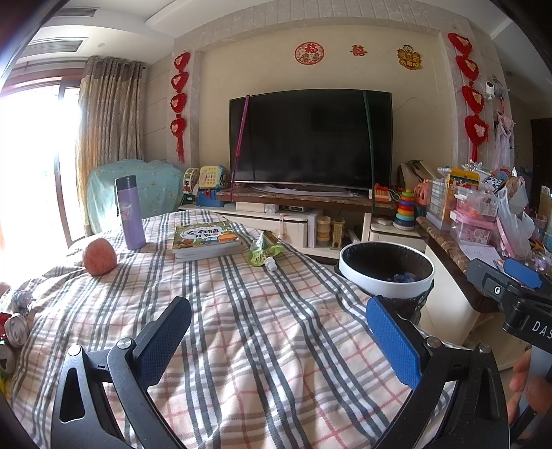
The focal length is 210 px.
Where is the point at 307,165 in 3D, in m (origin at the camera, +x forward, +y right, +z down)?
(1.433, 0.200, -0.498)

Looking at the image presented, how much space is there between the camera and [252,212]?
1492 millimetres

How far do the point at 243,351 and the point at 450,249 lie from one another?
2.449ft

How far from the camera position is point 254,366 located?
20.6cm

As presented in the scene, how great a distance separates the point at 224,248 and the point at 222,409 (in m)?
0.351

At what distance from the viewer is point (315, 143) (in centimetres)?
135.4

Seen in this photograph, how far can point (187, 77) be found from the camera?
1.502 m

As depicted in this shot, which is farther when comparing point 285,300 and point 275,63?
point 275,63

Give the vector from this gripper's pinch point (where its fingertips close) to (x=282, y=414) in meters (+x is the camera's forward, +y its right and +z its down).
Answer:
(0.020, 0.003, 0.130)

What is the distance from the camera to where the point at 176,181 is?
1.660m

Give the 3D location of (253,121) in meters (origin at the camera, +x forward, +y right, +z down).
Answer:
(1.418, -0.191, -0.857)

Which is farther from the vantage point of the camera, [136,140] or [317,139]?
[136,140]

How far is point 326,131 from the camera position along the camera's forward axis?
129.6 cm

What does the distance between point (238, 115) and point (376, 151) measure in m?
1.030

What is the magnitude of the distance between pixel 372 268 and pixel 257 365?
14.49 inches

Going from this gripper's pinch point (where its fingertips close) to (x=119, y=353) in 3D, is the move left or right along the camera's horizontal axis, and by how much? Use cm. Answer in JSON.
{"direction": "left", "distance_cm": 5.7}

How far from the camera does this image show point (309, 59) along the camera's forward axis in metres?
1.289

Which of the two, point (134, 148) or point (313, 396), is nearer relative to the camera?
point (313, 396)

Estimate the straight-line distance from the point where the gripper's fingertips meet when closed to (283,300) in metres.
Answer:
0.199

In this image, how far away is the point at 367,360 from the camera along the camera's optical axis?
205 millimetres

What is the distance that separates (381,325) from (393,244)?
1.440 feet

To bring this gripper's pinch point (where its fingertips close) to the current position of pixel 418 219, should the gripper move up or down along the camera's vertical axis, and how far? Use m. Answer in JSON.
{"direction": "up", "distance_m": 0.127}

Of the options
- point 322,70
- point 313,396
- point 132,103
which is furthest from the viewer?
point 132,103

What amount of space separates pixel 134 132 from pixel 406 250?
2.684 meters

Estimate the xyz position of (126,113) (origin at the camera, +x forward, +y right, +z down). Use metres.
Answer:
(1.626, -1.698, -1.371)

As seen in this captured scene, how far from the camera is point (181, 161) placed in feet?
5.896

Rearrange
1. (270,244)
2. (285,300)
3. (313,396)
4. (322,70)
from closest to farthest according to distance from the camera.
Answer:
(313,396) < (285,300) < (270,244) < (322,70)
